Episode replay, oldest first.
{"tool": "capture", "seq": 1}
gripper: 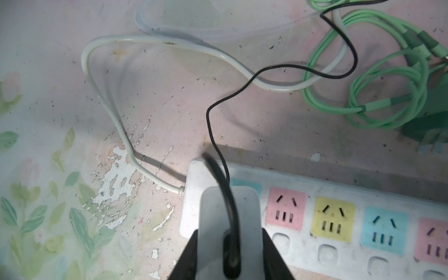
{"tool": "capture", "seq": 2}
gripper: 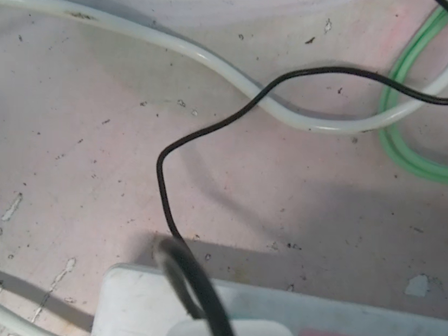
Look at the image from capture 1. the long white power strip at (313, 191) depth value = 15 centimetres
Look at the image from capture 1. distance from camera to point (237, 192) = 8 centimetres
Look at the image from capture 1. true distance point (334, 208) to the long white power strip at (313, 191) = 2 centimetres
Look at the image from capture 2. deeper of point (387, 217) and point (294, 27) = point (294, 27)
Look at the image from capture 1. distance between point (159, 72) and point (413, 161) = 31 centimetres
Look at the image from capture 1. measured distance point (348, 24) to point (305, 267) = 24 centimetres
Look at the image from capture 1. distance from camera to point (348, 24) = 18 centimetres
